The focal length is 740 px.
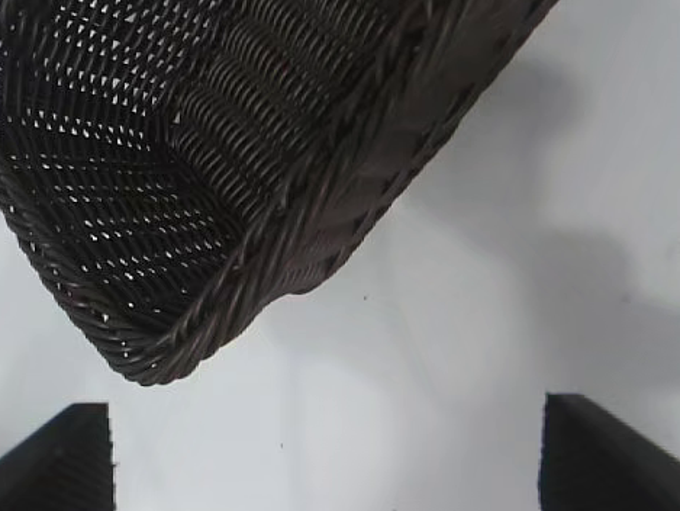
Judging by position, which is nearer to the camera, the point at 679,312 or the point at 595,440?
the point at 595,440

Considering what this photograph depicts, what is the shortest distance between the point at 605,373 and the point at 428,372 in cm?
6.4

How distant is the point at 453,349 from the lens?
0.287 metres

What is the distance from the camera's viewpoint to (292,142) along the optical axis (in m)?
0.328

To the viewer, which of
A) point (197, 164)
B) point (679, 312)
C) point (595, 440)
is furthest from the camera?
point (197, 164)

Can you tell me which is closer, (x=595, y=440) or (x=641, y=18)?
(x=595, y=440)

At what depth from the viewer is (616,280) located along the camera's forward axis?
26.4 cm

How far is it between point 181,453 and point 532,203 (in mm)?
191

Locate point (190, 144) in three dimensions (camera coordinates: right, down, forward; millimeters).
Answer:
(-72, -53, 356)

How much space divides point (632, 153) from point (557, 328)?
0.068 metres

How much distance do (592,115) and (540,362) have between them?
9.3 cm

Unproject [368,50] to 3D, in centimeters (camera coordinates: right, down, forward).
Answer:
(1.2, -8.7, 31.6)

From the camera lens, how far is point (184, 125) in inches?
14.12

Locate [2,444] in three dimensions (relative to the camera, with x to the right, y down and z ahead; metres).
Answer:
(-0.183, 0.102, 0.397)

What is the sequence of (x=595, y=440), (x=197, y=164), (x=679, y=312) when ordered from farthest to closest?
1. (x=197, y=164)
2. (x=679, y=312)
3. (x=595, y=440)

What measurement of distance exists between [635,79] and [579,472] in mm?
207

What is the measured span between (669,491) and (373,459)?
0.214 metres

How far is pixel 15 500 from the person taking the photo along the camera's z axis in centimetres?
8.7

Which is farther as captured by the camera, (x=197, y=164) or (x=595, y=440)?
(x=197, y=164)

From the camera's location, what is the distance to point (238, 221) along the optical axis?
0.332 metres

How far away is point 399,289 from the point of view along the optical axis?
30.3cm

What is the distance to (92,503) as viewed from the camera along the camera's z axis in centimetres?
11.0

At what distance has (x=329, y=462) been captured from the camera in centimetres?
30.3
